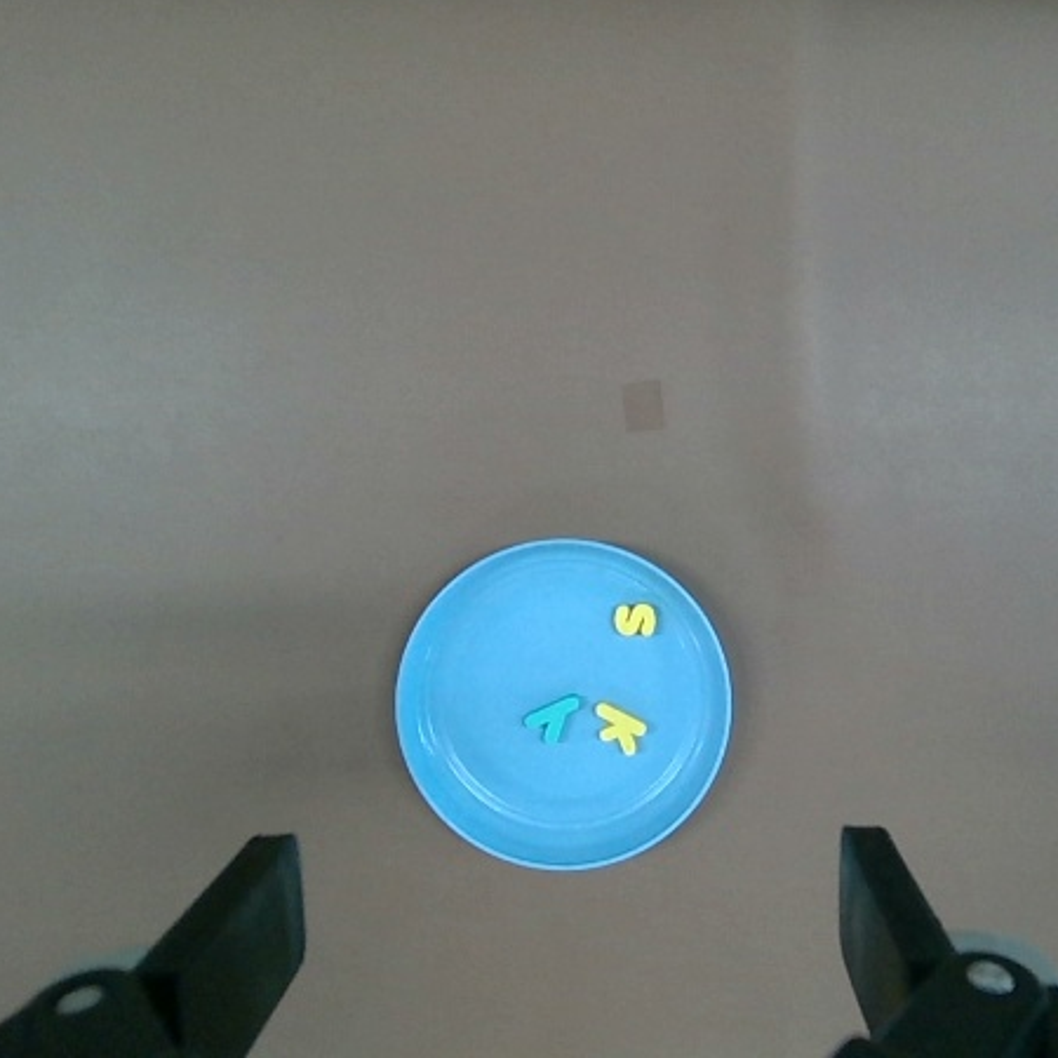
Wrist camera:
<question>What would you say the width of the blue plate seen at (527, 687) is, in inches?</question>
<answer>8 in</answer>
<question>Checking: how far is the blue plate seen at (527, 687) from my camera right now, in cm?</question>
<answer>56 cm</answer>
